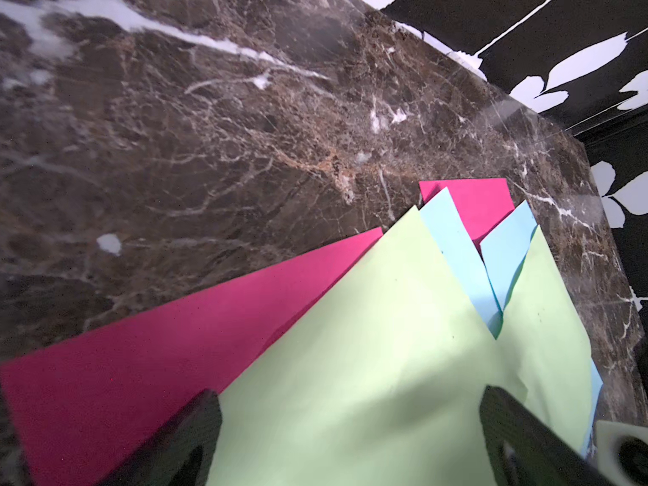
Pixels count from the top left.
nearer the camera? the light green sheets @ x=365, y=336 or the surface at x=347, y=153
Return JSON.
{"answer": "light green sheets @ x=365, y=336"}
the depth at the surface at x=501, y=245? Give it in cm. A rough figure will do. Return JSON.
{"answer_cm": 24}
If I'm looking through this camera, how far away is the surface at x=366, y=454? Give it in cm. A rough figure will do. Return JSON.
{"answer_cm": 13}
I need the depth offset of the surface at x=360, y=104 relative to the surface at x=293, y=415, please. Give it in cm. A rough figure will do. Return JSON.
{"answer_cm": 7}
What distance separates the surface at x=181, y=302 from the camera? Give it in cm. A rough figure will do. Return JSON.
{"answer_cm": 10}
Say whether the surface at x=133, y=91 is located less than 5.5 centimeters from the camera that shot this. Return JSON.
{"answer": false}
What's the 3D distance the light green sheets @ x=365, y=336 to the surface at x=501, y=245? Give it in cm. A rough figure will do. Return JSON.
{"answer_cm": 17}
